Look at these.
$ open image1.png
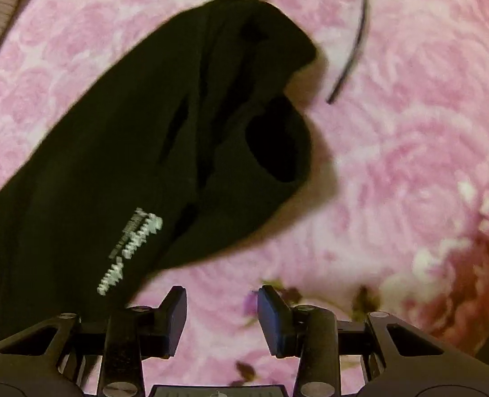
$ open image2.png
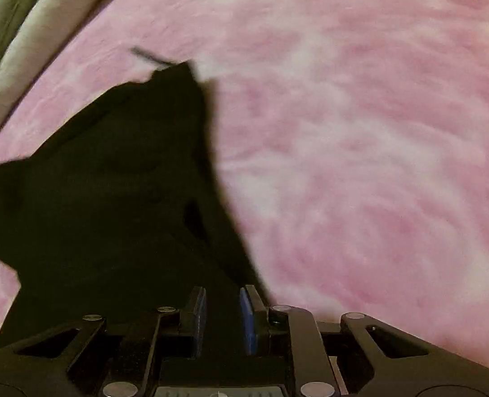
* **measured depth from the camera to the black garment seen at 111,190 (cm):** 32.8
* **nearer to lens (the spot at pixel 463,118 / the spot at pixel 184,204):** spot at pixel 463,118
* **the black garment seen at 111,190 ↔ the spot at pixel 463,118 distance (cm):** 32.3
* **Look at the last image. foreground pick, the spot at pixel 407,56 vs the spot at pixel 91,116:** spot at pixel 407,56
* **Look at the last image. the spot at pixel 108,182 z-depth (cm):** 33.4
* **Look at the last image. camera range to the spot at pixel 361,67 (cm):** 26.0
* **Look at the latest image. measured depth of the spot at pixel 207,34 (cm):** 38.6
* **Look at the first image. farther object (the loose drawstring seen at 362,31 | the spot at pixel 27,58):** spot at pixel 27,58
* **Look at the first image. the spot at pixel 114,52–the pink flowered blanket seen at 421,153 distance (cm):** 37.0
